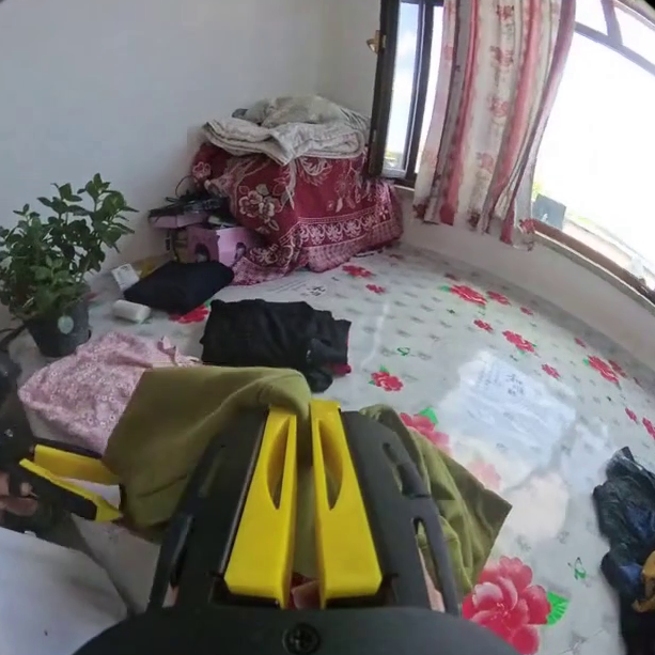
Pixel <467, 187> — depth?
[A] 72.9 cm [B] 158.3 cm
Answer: B
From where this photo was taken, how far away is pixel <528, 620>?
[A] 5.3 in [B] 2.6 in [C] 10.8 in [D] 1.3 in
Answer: C
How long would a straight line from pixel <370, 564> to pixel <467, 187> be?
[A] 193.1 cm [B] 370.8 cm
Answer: A
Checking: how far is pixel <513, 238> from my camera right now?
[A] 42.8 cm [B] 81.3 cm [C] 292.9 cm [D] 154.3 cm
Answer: D
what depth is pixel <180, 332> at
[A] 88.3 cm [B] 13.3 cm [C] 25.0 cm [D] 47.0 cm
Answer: A
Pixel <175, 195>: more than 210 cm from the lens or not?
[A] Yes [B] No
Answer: B
